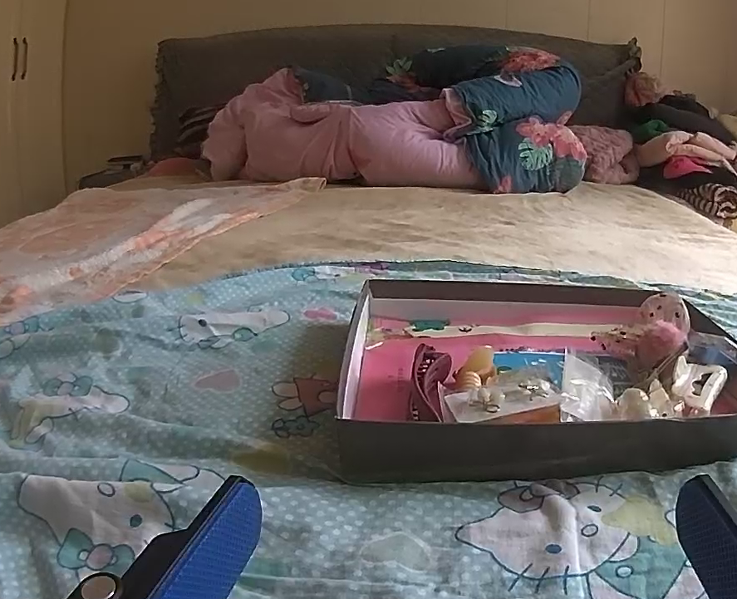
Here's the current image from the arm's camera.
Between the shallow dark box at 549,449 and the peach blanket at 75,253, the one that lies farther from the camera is the peach blanket.
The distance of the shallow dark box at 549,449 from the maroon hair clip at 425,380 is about 0.090 m.
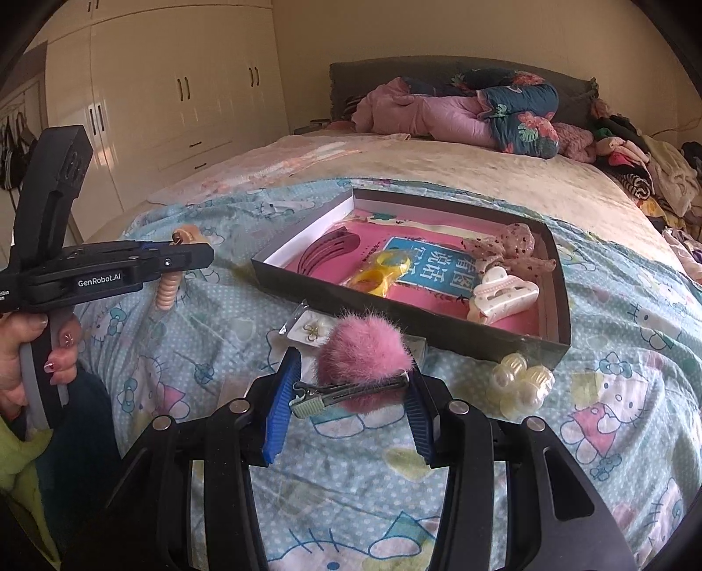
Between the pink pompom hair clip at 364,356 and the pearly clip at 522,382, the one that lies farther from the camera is the pearly clip.
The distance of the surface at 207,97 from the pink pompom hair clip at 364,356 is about 2.636 m.
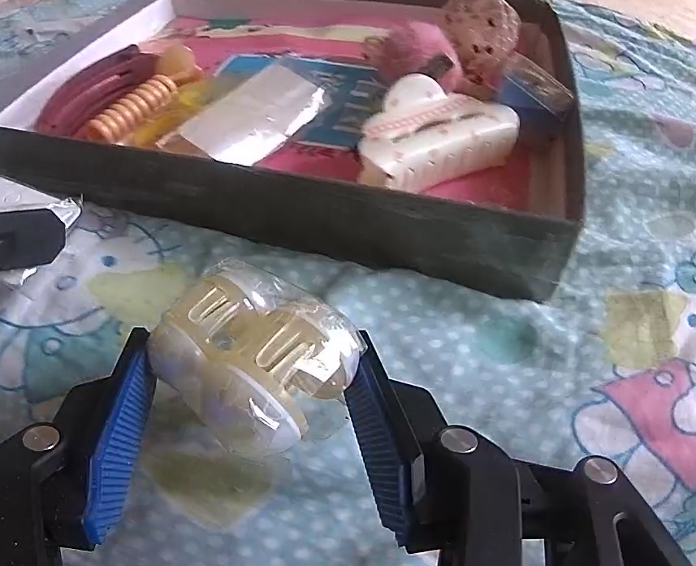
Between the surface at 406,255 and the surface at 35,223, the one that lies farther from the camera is the surface at 406,255.
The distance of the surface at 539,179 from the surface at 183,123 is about 0.172 m.
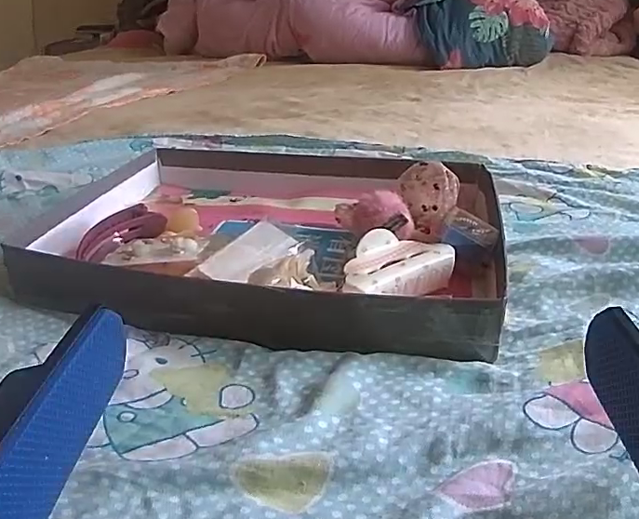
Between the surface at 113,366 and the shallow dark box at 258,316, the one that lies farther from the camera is the shallow dark box at 258,316.
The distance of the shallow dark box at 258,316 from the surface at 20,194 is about 0.339 m.
